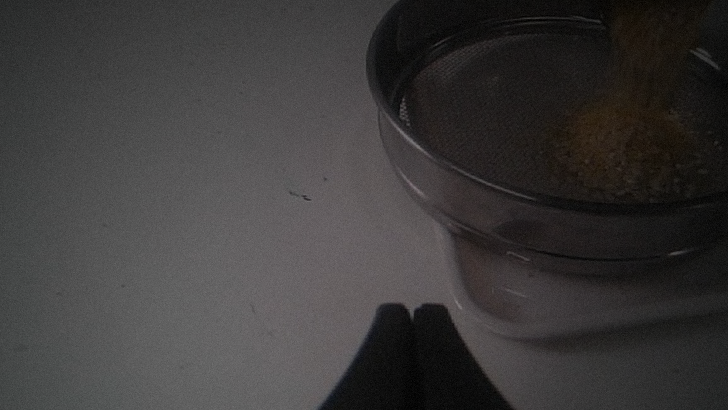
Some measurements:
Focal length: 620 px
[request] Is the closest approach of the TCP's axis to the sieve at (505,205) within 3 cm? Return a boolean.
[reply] False
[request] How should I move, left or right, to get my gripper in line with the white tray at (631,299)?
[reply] Right
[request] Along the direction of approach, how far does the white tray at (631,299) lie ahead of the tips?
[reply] 13.2 cm
